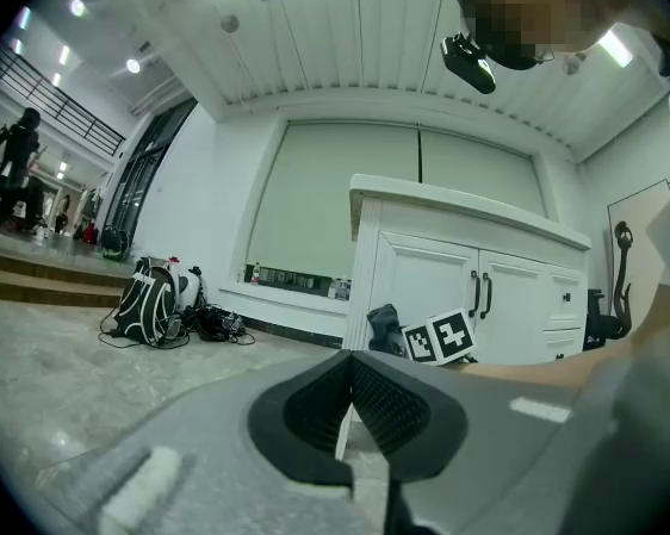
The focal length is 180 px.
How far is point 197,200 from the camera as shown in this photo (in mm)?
1832

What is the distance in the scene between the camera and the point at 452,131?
1.644 metres

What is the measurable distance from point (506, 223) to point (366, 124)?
2176mm

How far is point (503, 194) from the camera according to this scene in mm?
1459

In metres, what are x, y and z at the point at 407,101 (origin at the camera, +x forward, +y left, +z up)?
(1.493, -0.791, 1.883)

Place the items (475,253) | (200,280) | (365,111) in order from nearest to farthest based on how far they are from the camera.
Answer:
(475,253)
(200,280)
(365,111)

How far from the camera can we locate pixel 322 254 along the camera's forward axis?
168.2 centimetres

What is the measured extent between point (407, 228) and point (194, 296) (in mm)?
1769

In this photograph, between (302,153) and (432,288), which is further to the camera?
(302,153)

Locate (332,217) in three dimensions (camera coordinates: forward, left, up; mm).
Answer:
(1716, 31, 490)

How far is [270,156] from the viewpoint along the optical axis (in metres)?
1.886

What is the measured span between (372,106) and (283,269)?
2.134 meters

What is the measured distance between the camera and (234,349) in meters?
1.016

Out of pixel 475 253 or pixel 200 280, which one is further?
pixel 200 280

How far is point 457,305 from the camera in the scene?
0.391 m

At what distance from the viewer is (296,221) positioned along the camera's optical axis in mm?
1769

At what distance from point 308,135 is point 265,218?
1.195m
